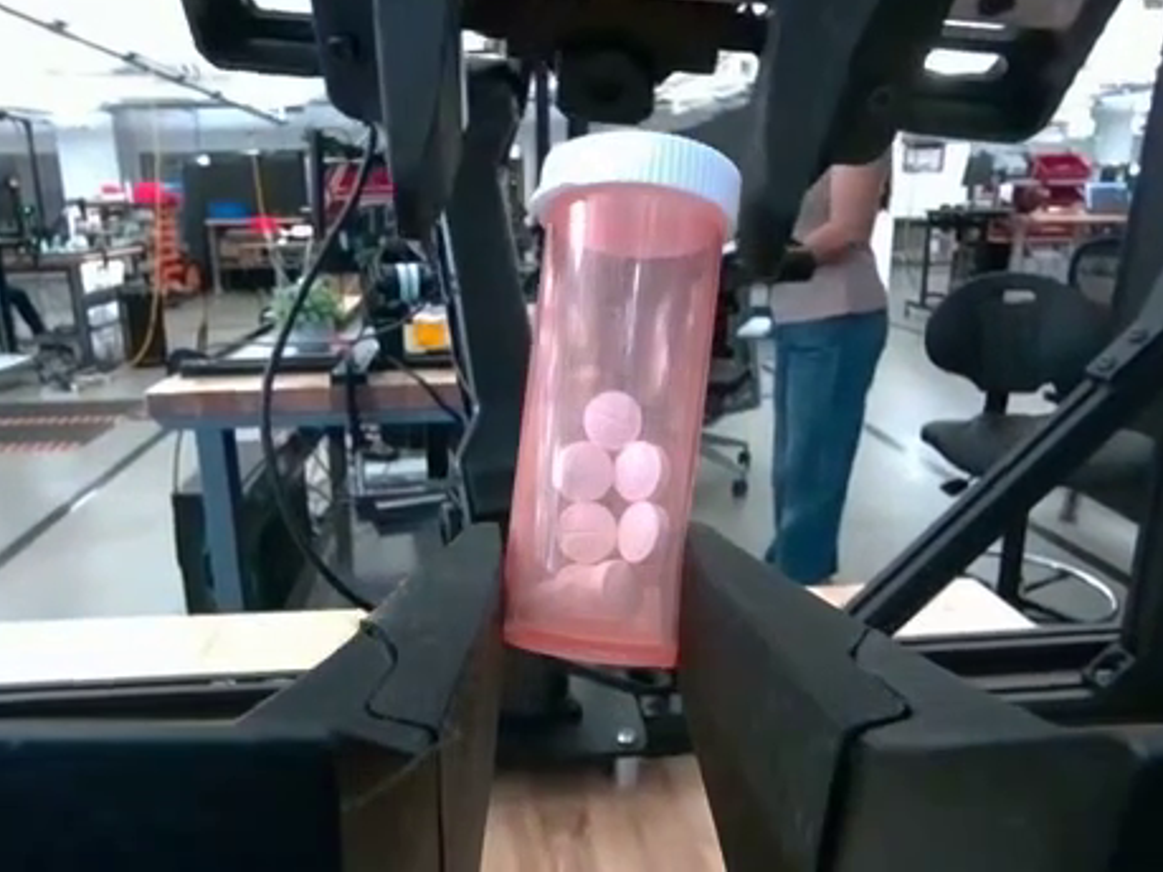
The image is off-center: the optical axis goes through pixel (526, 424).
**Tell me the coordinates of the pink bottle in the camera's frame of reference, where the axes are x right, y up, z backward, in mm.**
(15, 30, -114)

